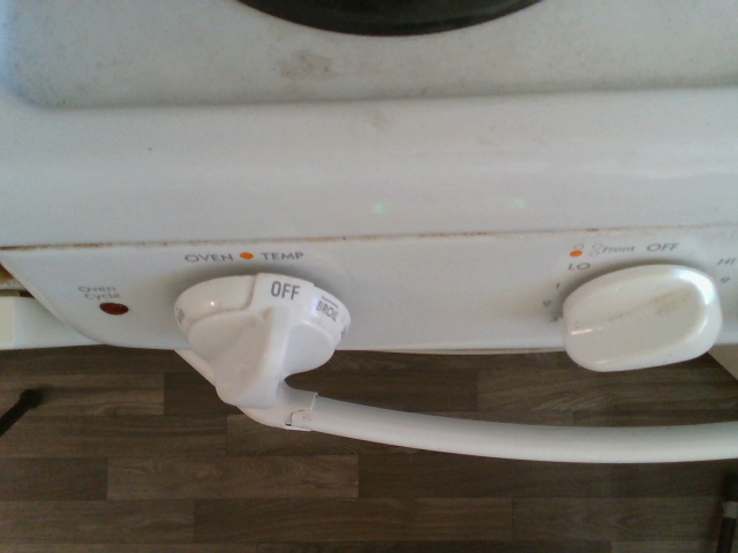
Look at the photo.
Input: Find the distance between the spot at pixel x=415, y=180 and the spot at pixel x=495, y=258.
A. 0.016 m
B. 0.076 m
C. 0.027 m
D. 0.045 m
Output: D. 0.045 m
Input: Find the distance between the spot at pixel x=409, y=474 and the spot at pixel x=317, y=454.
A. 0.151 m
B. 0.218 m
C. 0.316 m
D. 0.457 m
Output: A. 0.151 m
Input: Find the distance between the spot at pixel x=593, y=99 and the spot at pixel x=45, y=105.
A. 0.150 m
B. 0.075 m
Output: A. 0.150 m
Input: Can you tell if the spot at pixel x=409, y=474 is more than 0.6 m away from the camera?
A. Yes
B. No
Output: A. Yes
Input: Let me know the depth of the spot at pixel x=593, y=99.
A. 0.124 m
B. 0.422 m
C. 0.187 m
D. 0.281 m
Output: C. 0.187 m
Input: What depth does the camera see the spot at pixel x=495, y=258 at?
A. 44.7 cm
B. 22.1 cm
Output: B. 22.1 cm
